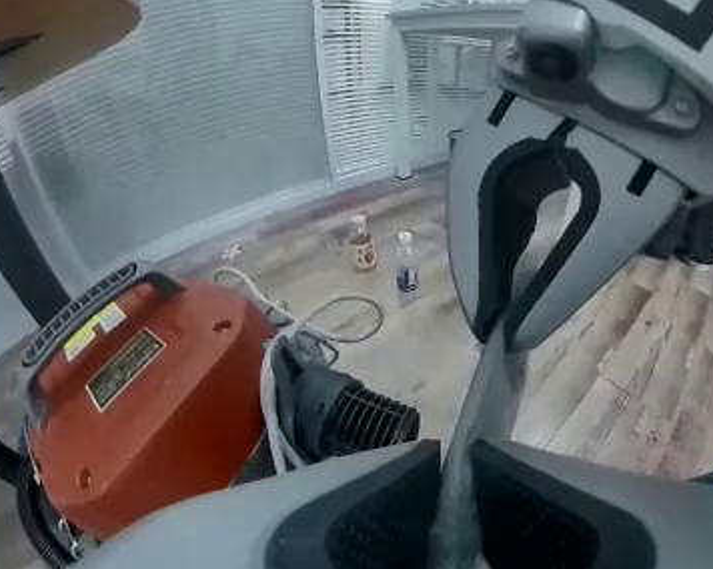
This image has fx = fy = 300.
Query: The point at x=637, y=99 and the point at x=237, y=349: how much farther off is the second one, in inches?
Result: 5.1 inches
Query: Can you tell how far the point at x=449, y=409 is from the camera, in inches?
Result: 22.0 inches
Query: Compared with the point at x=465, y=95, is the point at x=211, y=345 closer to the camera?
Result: Yep
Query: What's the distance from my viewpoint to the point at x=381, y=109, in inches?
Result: 51.1 inches
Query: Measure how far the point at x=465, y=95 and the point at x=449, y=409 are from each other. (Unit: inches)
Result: 63.9 inches
